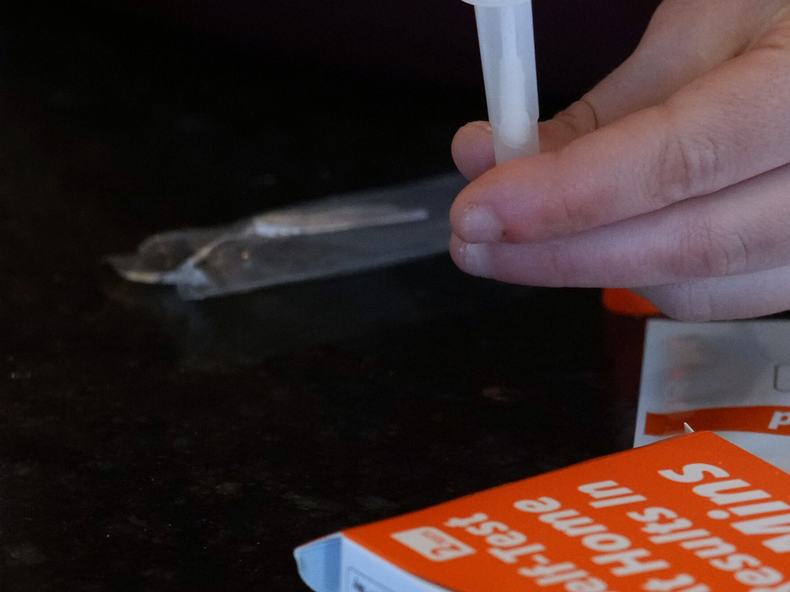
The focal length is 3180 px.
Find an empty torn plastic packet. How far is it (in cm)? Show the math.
Location: (300, 239)
Endpoints: (122, 275), (460, 190)
Span in the image = sqrt((460 - 122)^2 + (275 - 190)^2) = 349 px
True span: about 6.7 cm
Depth = focal length * true span / span in the image = 3180 * 6.7 / 349 = 61.0 cm
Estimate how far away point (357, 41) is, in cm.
71.5
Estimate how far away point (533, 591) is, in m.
0.455
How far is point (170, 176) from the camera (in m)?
0.653
